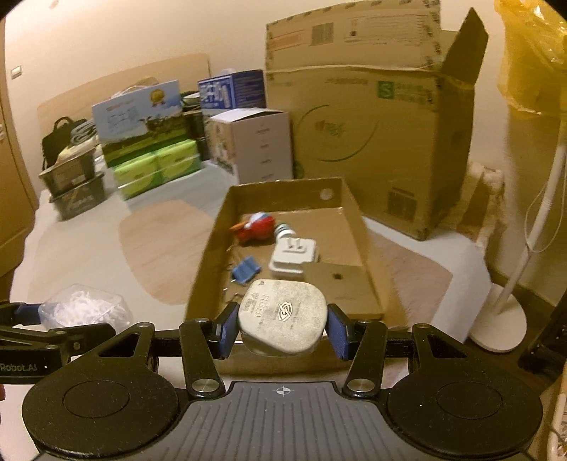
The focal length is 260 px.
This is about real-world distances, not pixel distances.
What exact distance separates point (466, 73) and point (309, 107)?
1.013ft

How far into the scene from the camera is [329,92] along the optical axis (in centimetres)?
40.2

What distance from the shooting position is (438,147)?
0.32 m

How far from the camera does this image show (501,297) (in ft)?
2.23

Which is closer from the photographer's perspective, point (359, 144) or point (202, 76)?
point (359, 144)

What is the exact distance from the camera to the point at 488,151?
669mm

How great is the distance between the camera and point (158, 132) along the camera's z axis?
26.52 inches

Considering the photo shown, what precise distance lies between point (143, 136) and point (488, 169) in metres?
1.09

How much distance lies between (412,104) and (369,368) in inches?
14.54

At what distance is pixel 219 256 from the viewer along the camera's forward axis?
0.37 metres

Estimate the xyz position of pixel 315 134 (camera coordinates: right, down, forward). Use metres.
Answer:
(0.064, -0.214, 0.478)

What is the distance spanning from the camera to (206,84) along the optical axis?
0.62 m

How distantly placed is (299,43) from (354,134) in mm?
216

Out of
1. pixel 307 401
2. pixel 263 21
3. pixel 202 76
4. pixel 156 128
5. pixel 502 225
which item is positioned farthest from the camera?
pixel 202 76

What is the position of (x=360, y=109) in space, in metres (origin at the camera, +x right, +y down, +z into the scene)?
(0.126, -0.219, 0.374)

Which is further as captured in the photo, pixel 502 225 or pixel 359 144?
pixel 502 225

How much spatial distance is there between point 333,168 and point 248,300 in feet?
1.34

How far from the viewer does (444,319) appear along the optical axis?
28.5 cm

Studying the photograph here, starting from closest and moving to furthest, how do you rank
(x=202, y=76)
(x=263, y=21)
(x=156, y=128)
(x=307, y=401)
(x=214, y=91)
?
(x=307, y=401) → (x=214, y=91) → (x=156, y=128) → (x=263, y=21) → (x=202, y=76)

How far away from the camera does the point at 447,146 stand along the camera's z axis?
1.126ft

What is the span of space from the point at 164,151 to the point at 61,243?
38.5 cm

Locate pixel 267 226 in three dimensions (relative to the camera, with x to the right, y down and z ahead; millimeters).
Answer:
(-25, -30, 414)

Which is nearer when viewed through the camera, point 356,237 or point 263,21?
point 356,237
